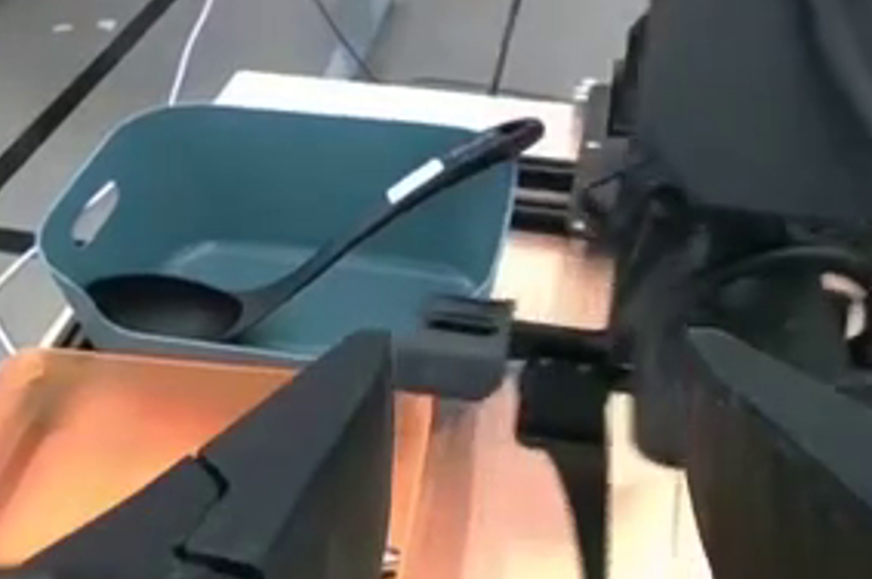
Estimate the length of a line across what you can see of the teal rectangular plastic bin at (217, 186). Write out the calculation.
True size: about 29.6 cm
Edges: (46, 217), (497, 256)
Size in pixels = sqrt((497 - 46)^2 + (256 - 217)^2) = 453 px
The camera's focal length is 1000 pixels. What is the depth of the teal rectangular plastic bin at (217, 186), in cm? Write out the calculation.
Distance from the camera = focal length * true size / size in pixels = 1000 * 29.6 / 453 = 65.3 cm
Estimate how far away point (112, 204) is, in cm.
67.0
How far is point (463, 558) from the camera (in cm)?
55.2
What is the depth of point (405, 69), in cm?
270.1
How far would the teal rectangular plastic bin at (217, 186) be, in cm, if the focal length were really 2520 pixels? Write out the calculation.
Distance from the camera = focal length * true size / size in pixels = 2520 * 29.6 / 453 = 164.7 cm
